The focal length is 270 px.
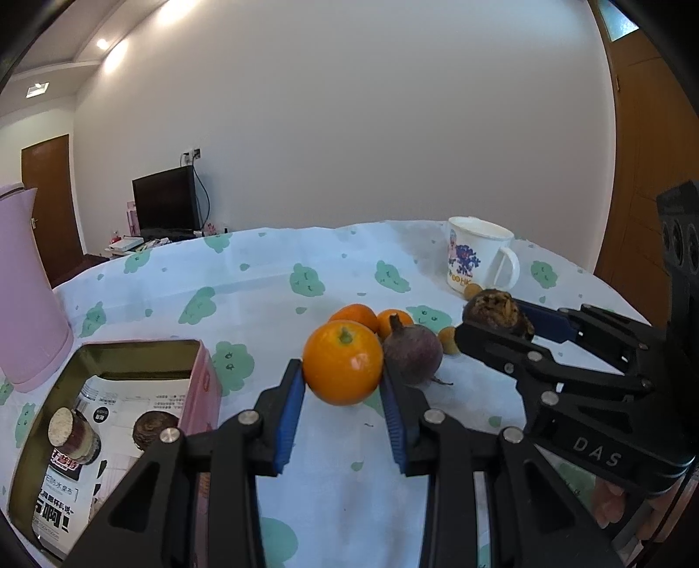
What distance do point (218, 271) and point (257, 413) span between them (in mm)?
301

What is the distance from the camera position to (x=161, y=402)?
172mm

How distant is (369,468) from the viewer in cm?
14.5

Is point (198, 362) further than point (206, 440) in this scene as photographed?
Yes

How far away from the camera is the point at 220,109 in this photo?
3.982 ft

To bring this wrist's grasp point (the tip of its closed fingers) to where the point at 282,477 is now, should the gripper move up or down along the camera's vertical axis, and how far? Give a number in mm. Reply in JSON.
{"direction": "down", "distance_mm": 76}

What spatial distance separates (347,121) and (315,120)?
17.1cm

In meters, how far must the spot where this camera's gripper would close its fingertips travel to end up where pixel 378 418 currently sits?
0.078

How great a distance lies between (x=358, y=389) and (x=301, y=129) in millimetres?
1428

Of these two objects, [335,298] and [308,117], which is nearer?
[335,298]

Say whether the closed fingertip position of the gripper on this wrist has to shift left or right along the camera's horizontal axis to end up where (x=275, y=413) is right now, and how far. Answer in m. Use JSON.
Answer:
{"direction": "left", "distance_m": 0.022}

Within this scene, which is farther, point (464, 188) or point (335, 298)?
point (464, 188)

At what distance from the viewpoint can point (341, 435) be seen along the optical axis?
0.167 metres

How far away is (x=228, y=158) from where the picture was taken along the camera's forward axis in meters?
1.363

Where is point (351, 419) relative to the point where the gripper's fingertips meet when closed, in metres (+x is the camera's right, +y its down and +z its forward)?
(0.007, 0.053, 0.049)

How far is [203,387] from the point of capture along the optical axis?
156 mm

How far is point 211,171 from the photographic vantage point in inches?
56.36

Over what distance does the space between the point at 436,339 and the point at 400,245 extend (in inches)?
9.60

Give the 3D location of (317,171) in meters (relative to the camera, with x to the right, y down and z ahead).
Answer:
(-0.126, -0.653, 1.270)

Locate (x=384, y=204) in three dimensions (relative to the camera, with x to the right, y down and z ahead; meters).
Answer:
(0.209, -0.464, 1.252)

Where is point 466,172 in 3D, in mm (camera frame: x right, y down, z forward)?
(582, -591, 1057)

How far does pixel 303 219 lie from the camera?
141.1cm

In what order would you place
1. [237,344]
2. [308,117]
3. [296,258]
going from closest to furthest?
[237,344], [296,258], [308,117]

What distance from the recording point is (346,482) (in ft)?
0.447

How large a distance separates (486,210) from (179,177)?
1792mm

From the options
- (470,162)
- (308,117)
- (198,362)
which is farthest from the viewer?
(308,117)

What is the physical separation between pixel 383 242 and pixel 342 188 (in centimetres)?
98.8
